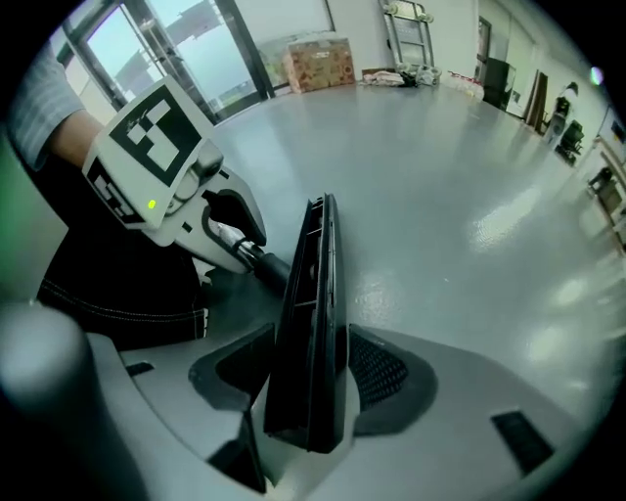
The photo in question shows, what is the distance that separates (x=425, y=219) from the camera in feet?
0.670

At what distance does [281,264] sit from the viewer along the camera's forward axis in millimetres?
201

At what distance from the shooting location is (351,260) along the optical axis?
0.680ft

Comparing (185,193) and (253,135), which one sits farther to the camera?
(253,135)

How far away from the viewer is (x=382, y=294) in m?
0.177

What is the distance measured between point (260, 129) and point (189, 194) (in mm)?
762

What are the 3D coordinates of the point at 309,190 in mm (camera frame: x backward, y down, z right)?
(-291, -131, -8)

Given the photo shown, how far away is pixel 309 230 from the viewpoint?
150 mm

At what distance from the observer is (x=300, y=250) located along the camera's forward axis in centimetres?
13.4

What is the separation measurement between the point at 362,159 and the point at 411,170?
0.112 metres

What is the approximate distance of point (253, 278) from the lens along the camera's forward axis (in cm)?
23.7

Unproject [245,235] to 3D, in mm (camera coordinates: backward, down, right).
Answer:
(-226, -30, -109)

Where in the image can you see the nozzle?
[310,323]

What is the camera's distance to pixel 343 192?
26.7 centimetres

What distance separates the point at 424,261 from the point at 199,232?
28.9 cm

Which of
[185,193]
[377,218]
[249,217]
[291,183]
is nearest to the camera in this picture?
[185,193]

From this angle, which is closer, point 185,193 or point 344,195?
point 185,193

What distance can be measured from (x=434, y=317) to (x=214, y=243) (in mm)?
285
